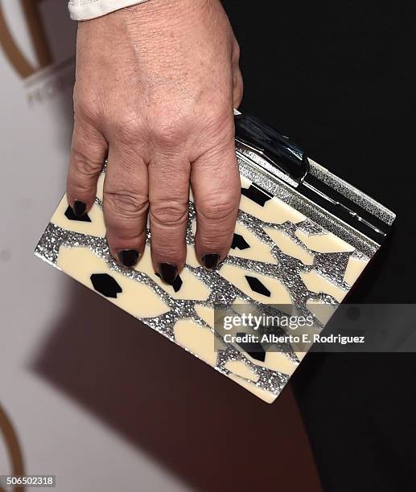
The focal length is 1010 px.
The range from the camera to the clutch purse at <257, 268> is 508 millimeters.
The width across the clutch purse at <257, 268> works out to 145 millimeters.
